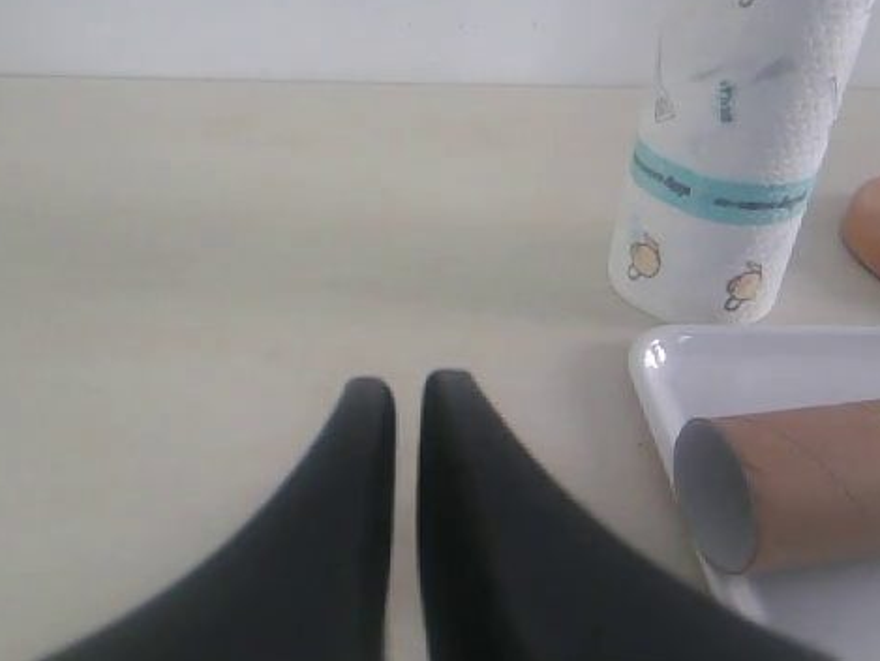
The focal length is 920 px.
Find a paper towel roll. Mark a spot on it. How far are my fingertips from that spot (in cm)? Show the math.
Where the fingertips would meet: pixel (420, 482), depth ≈ 12.0 cm
Paper towel roll: pixel (758, 74), depth ≈ 37.3 cm
Ahead = object depth − fingertip depth = 37.3 − 12.0 = 25.3 cm
Right of the fingertips ≈ 13.9 cm
Down from the fingertips ≈ -9.7 cm
Distance = √(ahead² + right² + down²) = √(25.3² + 13.9² + (-9.7)²) = 30.5 cm
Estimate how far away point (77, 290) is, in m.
0.438
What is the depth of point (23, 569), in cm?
30.5
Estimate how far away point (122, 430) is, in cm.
36.1
